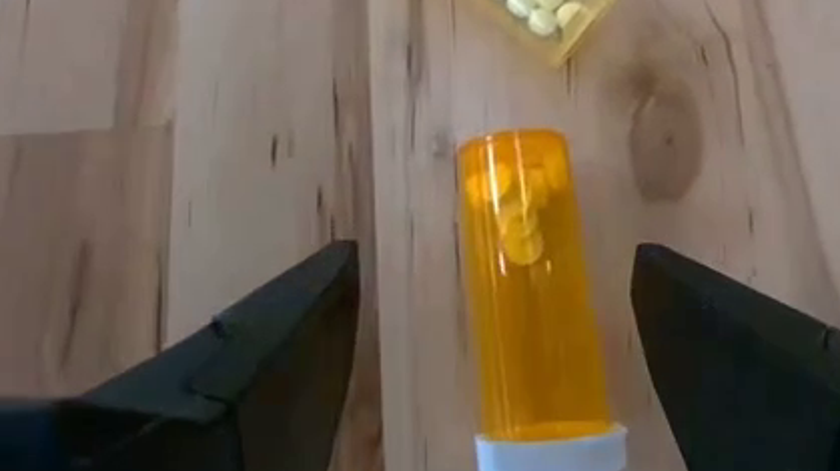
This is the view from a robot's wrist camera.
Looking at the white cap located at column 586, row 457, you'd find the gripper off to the left in this shot.
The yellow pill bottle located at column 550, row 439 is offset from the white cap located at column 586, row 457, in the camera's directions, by 6 mm left, 2 mm up and 2 mm forward.
